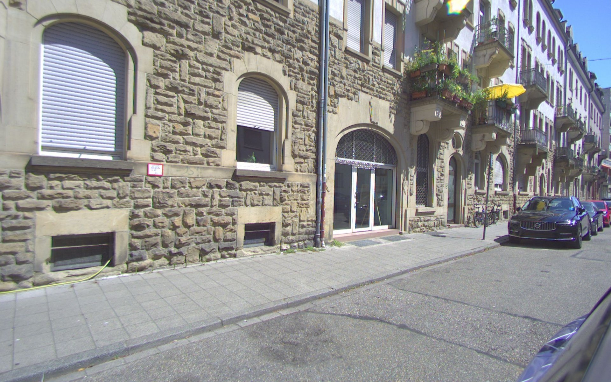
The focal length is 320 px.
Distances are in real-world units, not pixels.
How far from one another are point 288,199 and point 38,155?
4.57 m

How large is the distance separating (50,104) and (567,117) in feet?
113

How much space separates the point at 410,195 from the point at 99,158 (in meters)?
9.40

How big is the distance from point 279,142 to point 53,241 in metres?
4.59

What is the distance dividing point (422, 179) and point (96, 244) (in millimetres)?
10921

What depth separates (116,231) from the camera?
506 centimetres

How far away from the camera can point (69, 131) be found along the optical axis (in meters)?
4.84

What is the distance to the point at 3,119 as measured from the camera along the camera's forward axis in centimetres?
420

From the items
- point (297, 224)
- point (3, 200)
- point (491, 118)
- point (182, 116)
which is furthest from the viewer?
point (491, 118)

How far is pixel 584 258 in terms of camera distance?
25.5 ft

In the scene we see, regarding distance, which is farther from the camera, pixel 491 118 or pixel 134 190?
pixel 491 118

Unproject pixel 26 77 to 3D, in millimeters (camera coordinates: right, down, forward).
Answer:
(-3786, -1452, 4353)

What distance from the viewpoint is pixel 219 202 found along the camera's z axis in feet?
20.4

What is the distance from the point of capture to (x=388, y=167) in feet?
36.3

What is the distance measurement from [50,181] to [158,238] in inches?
67.8

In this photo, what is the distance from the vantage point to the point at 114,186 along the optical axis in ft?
16.5

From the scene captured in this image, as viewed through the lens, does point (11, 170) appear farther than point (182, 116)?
No

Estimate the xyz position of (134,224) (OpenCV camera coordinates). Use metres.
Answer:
(-2.76, 0.59, 5.22)

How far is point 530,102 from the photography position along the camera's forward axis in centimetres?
2128

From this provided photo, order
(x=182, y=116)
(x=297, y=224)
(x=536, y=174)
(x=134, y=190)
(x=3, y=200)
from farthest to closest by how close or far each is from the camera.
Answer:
(x=536, y=174) > (x=297, y=224) > (x=182, y=116) > (x=134, y=190) > (x=3, y=200)

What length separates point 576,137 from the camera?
106 feet

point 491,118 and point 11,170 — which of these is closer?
point 11,170

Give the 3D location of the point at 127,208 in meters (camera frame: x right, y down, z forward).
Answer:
(-2.85, 0.34, 5.15)
